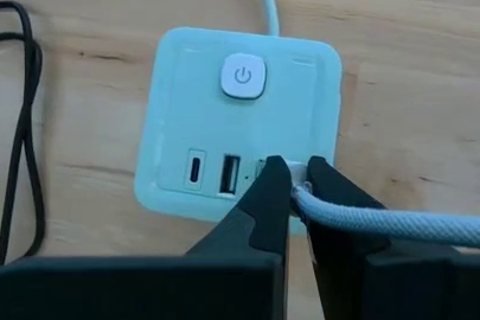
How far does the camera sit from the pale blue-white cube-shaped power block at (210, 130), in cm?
12.9 cm
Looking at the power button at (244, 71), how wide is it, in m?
0.015 m
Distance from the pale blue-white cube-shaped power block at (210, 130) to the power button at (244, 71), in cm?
2.3 cm
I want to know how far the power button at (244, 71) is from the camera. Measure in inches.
5.1 in
